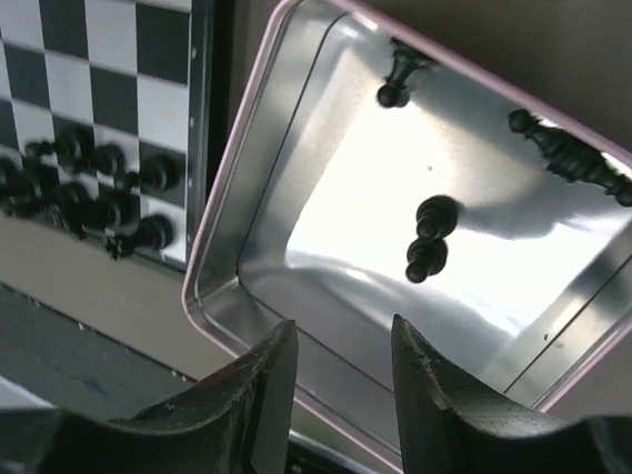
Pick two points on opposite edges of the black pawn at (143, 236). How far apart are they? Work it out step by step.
Real size ≈ 3.9 cm
Endpoints: (106, 249), (171, 227)
Size in the image = √((171 − 106)² + (249 − 227)²) = 69 px
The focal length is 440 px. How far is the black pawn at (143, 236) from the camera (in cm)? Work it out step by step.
Depth = focal length × real size ÷ size in the image = 440 × 3.9 ÷ 69 = 24.9 cm
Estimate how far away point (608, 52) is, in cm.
18.0
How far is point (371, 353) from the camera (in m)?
0.272
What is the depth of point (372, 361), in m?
0.274
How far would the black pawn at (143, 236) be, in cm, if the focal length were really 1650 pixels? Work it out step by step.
Depth = focal length × real size ÷ size in the image = 1650 × 3.9 ÷ 69 = 93.3 cm
